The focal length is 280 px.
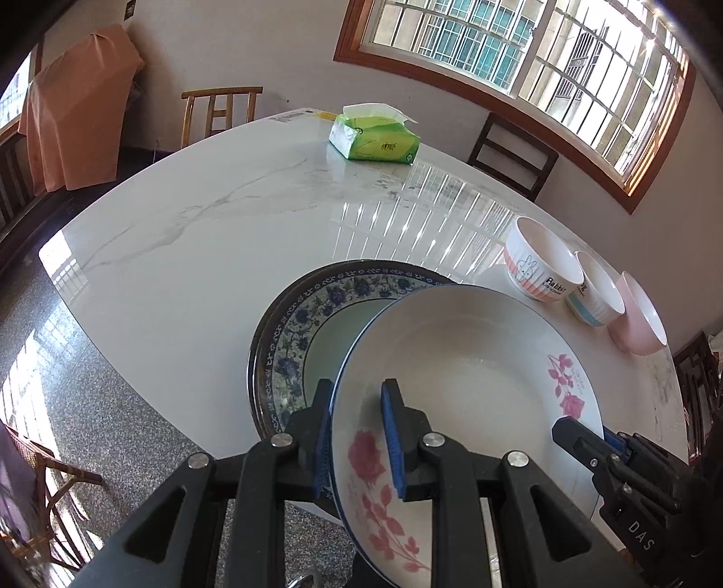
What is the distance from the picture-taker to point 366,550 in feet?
0.24

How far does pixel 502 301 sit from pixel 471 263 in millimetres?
161

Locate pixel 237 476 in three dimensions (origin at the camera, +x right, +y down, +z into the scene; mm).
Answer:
(-36, 49, 67)

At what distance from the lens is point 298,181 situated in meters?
0.33

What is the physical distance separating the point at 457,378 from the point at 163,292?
232 mm

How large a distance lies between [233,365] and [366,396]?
10.5cm

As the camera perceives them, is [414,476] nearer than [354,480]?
Yes

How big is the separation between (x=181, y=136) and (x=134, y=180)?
1.64 metres

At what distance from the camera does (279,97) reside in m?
1.02

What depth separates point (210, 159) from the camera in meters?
0.34

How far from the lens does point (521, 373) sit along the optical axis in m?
0.16

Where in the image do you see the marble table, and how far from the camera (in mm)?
[203, 244], 233 mm

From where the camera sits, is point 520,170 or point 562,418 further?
point 520,170

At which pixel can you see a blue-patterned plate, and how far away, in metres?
(298,325), 0.181 metres

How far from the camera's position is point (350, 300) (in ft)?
0.69

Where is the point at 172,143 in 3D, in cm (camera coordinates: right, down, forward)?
(-127.9, -118.1, 134.2)

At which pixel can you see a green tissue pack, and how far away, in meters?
(373, 138), 0.382 meters

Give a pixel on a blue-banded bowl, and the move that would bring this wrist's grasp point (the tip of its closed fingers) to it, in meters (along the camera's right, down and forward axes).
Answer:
(593, 296), offset (0.305, -0.055, 0.129)

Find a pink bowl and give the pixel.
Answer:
(640, 314)

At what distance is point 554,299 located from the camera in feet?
0.88

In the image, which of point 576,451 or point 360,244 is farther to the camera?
point 360,244

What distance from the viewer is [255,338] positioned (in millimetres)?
164
